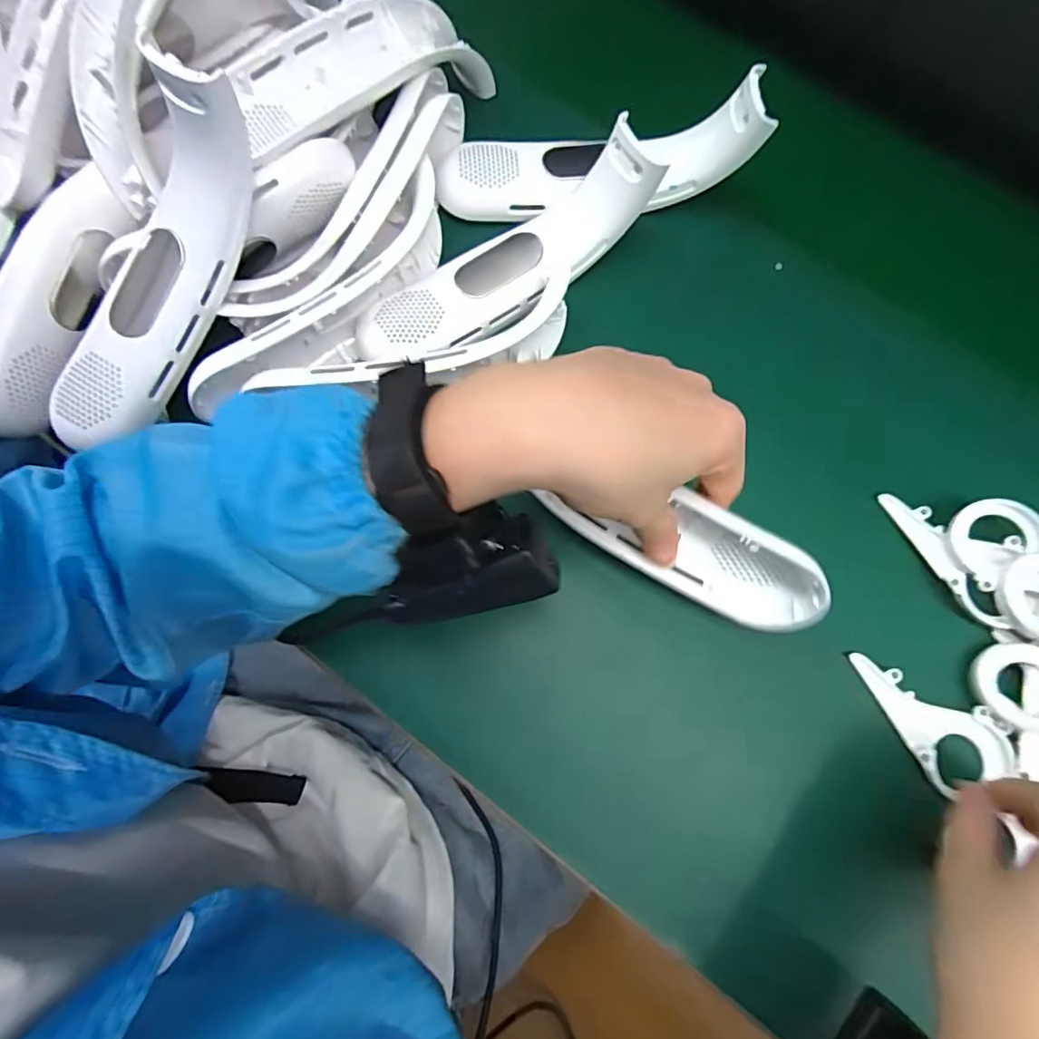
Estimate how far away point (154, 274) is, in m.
0.255
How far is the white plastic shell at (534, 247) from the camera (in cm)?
32.0
